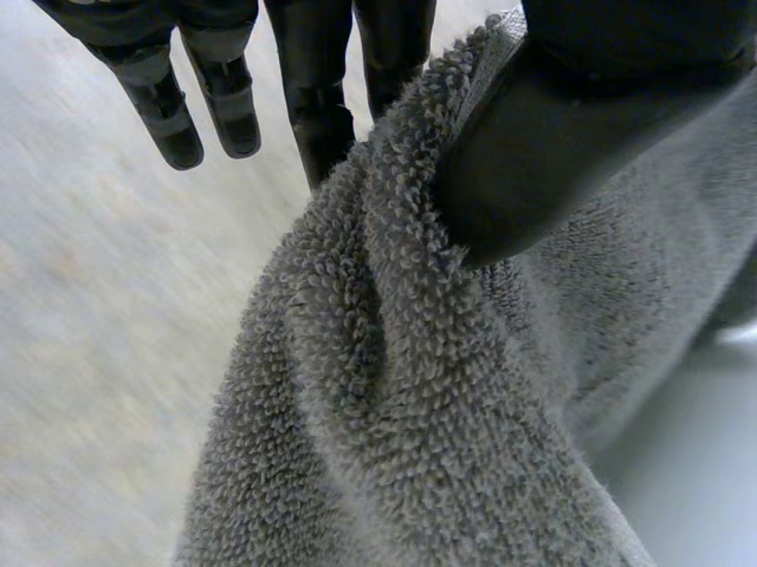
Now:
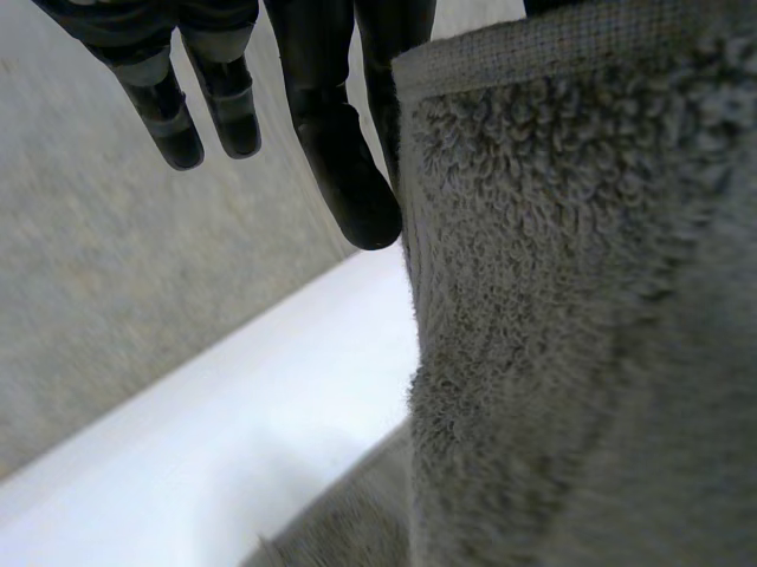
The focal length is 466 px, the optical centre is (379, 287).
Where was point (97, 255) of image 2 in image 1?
[147, 452]
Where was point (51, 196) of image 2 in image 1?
[109, 398]
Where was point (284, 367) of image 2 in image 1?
out of view
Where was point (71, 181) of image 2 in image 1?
[128, 381]
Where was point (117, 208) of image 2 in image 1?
[169, 402]
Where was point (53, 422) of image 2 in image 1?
out of view
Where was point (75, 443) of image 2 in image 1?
out of view
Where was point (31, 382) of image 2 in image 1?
out of view
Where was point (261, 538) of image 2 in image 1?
out of view
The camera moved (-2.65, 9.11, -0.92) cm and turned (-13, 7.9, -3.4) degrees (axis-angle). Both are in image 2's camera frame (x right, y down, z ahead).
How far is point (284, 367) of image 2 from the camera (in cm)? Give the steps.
Match in image 1: out of view, so can't triangulate
Depth ≈ 46.7 cm
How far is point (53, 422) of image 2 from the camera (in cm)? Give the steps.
Match in image 1: out of view, so can't triangulate
Depth ≈ 52.5 cm
